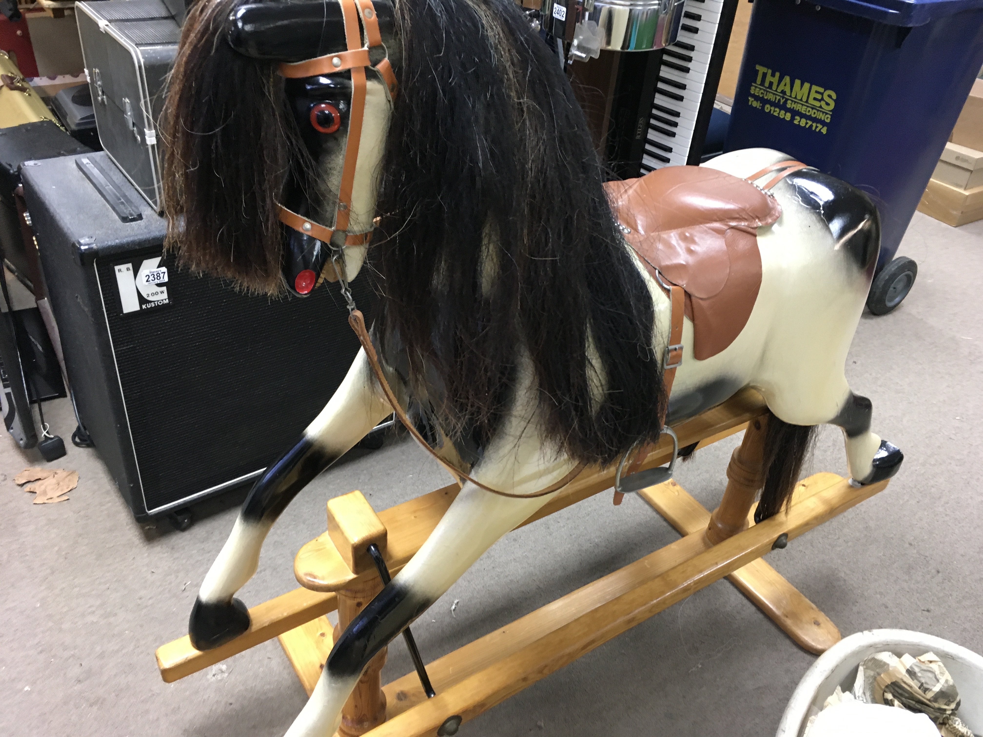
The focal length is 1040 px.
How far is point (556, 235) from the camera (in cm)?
114.8
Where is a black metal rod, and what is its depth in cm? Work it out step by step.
Pixel: (406, 633)
Edge pixels: (373, 542), (432, 698)
Apparent size = √((432 - 373)² + (698 - 542)²) = 167 px
True size ≈ 24.2 cm
Depth = focal length × true size / apparent size = 1040 × 24.2 / 167 = 150.7 cm
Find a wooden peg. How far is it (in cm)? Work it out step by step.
Pixel: (740, 483)
Edge pixels: (715, 544), (766, 416)
Apparent size = √((766 - 715)² + (544 - 416)²) = 138 px
True size ≈ 25.9 cm
Depth = focal length × true size / apparent size = 1040 × 25.9 / 138 = 195.2 cm
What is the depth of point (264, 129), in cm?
108.0
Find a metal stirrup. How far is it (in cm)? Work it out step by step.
Pixel: (647, 474)
Edge pixels: (615, 490), (678, 448)
Apparent size = √((678 - 615)² + (490 - 448)²) = 76 px
True size ≈ 11.0 cm
Depth = focal length × true size / apparent size = 1040 × 11.0 / 76 = 150.5 cm
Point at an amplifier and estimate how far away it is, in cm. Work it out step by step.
Pixel: (173, 344)
Edge pixels: (23, 170), (276, 456)
Apparent size = √((276 - 23)² + (456 - 170)²) = 382 px
True size ≈ 72.0 cm
Depth = focal length × true size / apparent size = 1040 × 72.0 / 382 = 196.0 cm
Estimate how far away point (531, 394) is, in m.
1.246
